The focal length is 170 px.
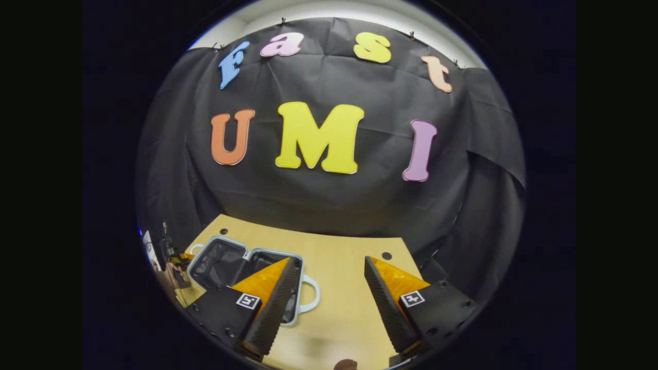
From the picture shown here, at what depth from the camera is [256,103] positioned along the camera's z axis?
2.083ft

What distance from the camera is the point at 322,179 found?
77.5 cm

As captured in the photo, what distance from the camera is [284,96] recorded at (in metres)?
0.614

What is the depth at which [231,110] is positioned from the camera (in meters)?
0.651

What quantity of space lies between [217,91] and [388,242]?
1375 millimetres

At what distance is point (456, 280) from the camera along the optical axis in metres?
0.760

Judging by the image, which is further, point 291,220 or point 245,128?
point 291,220

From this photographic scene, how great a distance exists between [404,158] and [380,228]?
1.438 feet

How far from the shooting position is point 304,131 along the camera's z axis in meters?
0.684

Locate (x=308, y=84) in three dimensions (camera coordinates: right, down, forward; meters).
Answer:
(-0.082, -0.592, 0.587)

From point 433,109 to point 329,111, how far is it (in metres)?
0.512

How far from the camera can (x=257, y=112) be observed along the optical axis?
0.646 metres

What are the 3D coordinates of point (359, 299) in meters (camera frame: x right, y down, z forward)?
(0.119, 0.409, 0.506)

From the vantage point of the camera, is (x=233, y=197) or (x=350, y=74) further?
(x=233, y=197)

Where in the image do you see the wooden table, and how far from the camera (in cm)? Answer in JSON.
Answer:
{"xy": [344, 277], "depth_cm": 61.3}

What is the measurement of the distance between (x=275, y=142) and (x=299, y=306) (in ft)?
2.508

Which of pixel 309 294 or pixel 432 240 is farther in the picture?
pixel 432 240

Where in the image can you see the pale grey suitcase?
(222, 264)

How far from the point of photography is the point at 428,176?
740 mm
